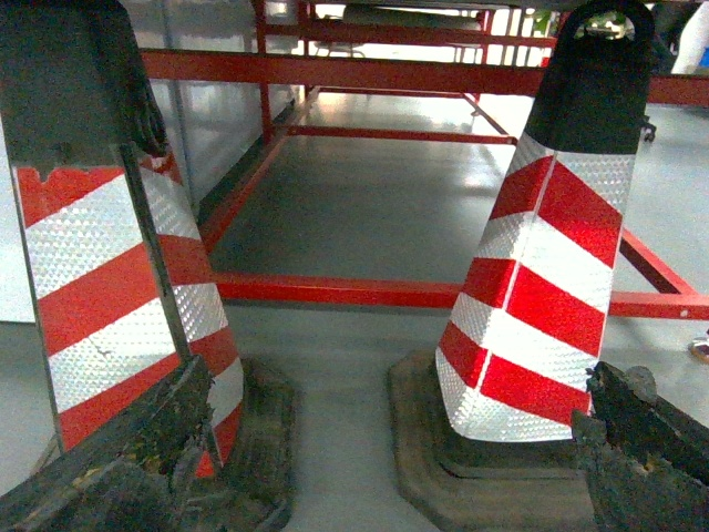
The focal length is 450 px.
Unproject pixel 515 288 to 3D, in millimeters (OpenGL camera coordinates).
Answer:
(183, -14, -549)

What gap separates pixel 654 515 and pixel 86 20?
0.468m

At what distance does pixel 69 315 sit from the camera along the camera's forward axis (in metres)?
0.447

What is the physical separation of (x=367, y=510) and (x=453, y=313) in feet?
1.047

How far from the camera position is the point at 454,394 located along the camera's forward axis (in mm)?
662

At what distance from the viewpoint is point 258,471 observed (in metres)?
0.629

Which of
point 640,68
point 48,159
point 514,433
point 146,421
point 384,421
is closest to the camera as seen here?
point 146,421

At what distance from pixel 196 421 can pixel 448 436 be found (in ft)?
2.165

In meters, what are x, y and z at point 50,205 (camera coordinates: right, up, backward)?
(-0.289, 0.066, -0.409)

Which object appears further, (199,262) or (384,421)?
(384,421)

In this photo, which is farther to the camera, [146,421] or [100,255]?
[100,255]

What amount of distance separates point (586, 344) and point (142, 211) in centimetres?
54.1

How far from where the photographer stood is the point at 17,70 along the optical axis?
1.209ft

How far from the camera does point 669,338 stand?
103.5 cm

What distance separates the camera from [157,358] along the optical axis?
470 millimetres

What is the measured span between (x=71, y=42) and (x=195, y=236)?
228mm

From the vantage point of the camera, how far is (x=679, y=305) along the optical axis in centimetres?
89.4

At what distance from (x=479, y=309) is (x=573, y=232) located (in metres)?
0.159

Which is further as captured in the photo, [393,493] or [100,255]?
[393,493]

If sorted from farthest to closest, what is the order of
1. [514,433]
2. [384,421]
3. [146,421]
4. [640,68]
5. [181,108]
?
[181,108] → [384,421] → [514,433] → [640,68] → [146,421]

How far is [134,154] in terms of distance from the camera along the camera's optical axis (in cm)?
40.4

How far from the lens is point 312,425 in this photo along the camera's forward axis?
2.530 ft

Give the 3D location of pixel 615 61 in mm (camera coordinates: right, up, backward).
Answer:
(255, 221, -456)
